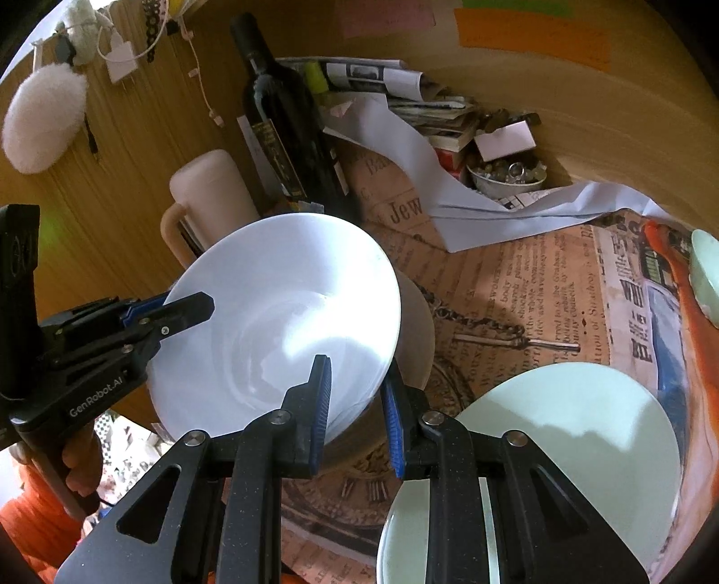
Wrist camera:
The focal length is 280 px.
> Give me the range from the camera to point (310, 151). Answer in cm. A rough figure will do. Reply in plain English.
The camera sees point (310, 151) at a depth of 25 cm.
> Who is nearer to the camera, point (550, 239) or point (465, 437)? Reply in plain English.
Depth-wise, of point (550, 239) and point (465, 437), the nearer is point (465, 437).
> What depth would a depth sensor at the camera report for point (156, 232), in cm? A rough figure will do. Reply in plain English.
The distance from the camera to point (156, 232) is 28 cm.
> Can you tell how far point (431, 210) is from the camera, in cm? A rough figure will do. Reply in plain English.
The camera sees point (431, 210) at a depth of 29 cm.
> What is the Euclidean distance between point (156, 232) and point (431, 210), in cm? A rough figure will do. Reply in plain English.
The segment joining point (156, 232) and point (431, 210) has a length of 33 cm.
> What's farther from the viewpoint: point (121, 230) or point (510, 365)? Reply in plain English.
Of the two, point (121, 230) and point (510, 365), the farther is point (121, 230).
